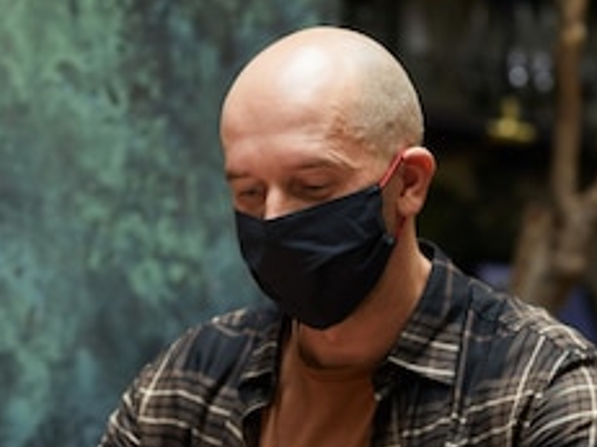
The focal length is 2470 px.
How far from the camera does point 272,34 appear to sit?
4.26 meters

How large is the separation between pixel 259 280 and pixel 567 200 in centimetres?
336

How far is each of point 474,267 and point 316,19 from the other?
10.6ft

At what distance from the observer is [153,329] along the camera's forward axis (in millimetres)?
4064

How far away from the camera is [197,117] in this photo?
415 cm

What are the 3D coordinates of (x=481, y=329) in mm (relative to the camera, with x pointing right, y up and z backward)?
(211, -122, -2869)

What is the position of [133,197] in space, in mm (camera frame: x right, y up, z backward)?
(-272, 42, -4053)

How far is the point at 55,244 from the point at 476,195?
384cm

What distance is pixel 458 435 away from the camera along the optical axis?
278 cm

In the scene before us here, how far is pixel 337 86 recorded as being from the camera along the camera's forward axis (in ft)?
9.24

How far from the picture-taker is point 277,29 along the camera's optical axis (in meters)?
4.27

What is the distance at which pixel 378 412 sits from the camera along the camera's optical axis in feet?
9.35

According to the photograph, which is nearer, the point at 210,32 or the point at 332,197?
the point at 332,197

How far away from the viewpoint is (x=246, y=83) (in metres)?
2.81

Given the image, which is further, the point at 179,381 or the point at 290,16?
the point at 290,16

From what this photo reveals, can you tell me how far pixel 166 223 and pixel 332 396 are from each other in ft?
4.04

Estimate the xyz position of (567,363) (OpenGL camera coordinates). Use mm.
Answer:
(299, -156, -2788)

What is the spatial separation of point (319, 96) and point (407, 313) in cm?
29

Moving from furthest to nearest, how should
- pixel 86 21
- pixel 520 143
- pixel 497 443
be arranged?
pixel 520 143
pixel 86 21
pixel 497 443

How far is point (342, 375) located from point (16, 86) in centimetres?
117

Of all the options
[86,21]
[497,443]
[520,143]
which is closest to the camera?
[497,443]

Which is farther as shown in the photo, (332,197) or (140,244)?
(140,244)

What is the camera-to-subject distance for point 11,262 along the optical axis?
3866mm
